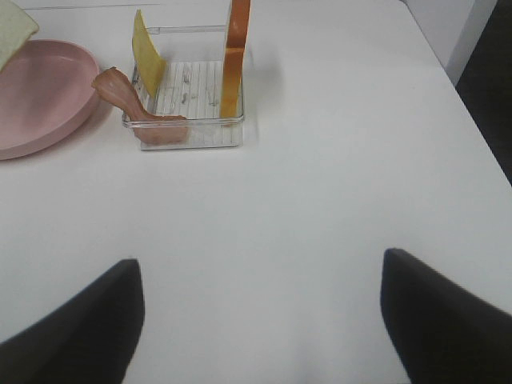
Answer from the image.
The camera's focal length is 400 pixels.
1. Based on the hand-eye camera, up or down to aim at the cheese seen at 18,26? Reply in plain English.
To line up on the cheese seen at 18,26, the camera view shows the gripper should go up.
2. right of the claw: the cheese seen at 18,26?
no
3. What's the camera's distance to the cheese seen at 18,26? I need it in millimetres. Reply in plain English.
From where the picture was taken, the cheese seen at 18,26 is about 431mm away.
